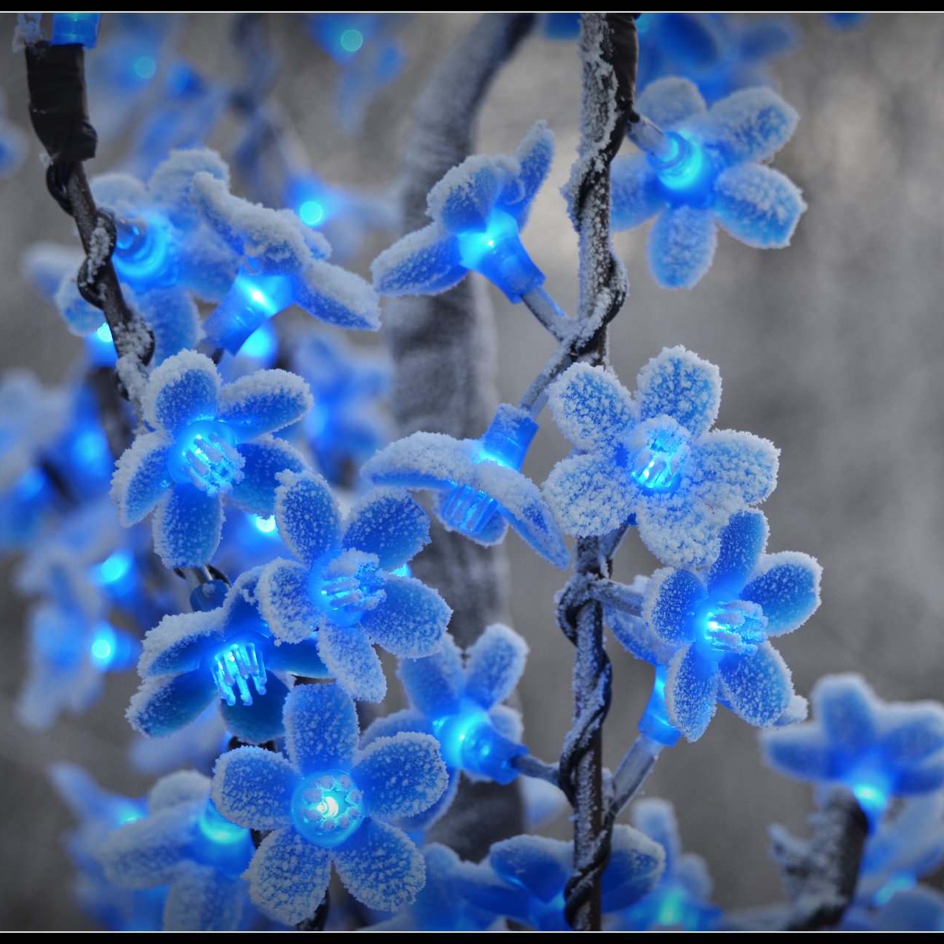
For the log: distance between the frost-covered twig at (x=591, y=345) and the blue flower-shaped led light at (x=331, y=807) (metres)? Leave out the unit.
0.096

how wide would u say the blue flower-shaped led light at (x=331, y=807) is
Give it in metres. Leave out the unit.
0.042

i need the depth for the frost-covered twig at (x=591, y=345)
Give it in metres. Leave out the unit.
0.182

